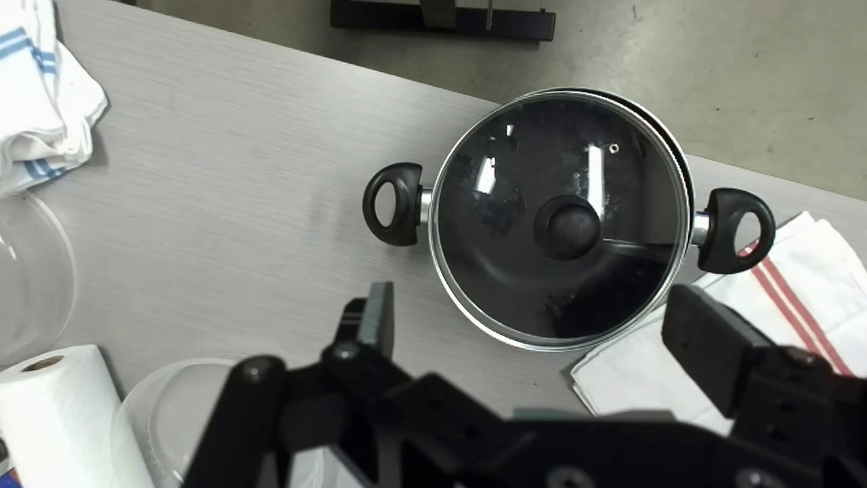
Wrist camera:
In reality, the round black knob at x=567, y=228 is 0.06 meters wide.
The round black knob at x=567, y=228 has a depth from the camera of 0.42 meters.
